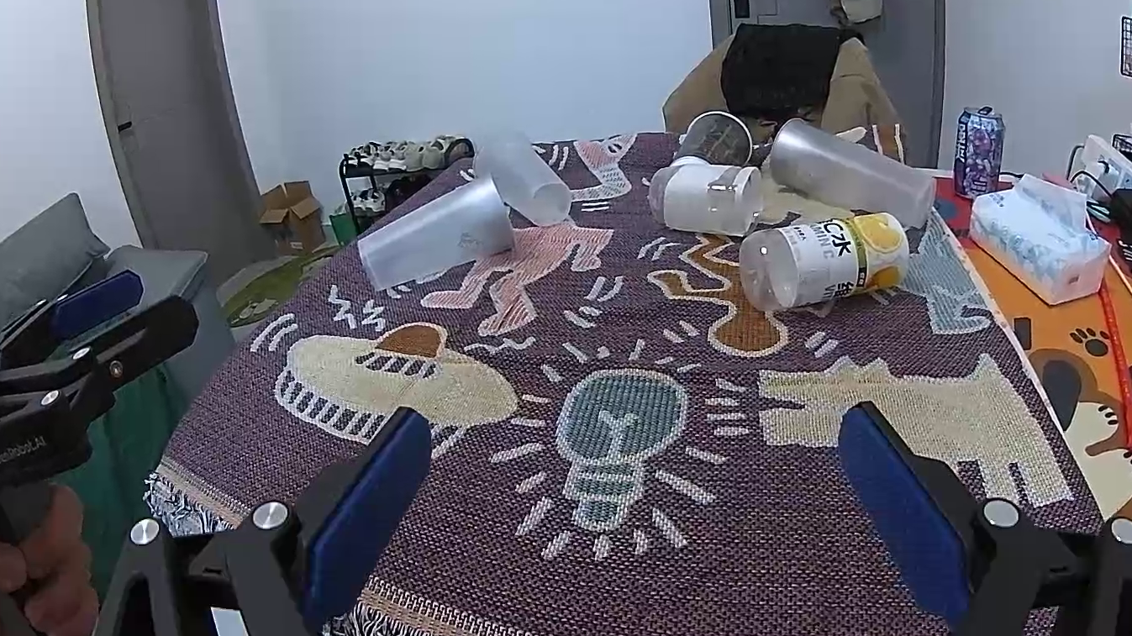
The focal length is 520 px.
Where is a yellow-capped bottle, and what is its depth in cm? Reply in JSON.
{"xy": [825, 258], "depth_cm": 36.7}
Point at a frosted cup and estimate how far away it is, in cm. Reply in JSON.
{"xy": [436, 231], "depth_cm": 48.8}
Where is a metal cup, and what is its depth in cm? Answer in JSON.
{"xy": [717, 137], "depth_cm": 60.2}
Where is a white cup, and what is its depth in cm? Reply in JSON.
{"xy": [708, 199], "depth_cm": 49.5}
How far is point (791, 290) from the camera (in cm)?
37.4
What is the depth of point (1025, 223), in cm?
38.8
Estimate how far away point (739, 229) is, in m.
0.505
